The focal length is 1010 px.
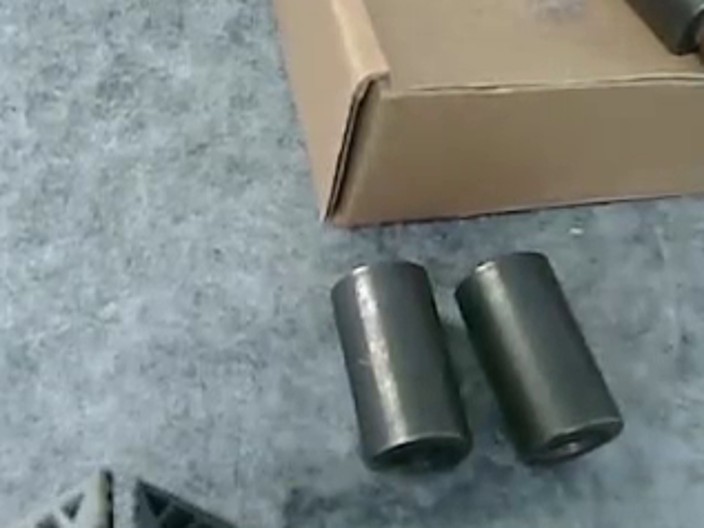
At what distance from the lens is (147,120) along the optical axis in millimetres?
204

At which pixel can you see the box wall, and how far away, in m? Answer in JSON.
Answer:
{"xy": [629, 143], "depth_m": 0.189}

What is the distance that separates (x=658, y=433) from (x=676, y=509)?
0.044 ft

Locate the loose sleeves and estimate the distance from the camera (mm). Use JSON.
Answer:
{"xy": [538, 358], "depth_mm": 165}

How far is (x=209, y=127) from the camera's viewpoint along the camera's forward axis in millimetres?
205

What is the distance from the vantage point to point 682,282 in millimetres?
201

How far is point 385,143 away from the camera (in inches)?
6.72

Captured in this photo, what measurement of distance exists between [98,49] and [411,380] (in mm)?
104

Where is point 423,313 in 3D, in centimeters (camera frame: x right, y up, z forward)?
(1.1, -0.8, 16.6)

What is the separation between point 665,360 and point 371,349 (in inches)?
2.36

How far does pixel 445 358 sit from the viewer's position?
16.5 cm

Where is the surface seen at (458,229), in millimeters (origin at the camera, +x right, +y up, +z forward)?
(20, 7, 201)

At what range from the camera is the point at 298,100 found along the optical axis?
20.7cm

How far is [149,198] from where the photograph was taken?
0.636 ft

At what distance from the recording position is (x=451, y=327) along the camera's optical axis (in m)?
0.19

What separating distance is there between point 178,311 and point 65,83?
0.06 meters
